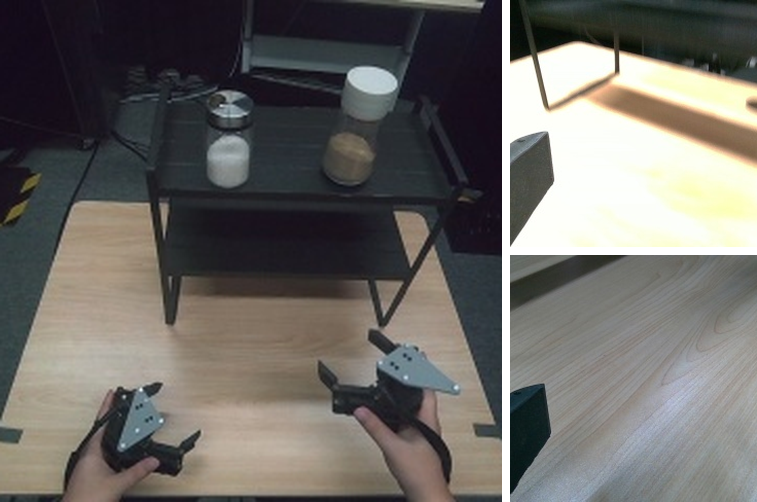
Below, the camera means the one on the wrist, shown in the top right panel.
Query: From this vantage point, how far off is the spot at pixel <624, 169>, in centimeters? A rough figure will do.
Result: 23 cm
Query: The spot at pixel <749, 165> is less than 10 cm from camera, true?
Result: No
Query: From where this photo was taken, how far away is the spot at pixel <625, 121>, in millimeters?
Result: 302 mm
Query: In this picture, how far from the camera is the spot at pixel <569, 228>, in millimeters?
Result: 181 mm
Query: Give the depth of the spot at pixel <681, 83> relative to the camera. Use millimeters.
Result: 395 mm
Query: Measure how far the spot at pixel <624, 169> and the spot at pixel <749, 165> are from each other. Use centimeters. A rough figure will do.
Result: 13 cm
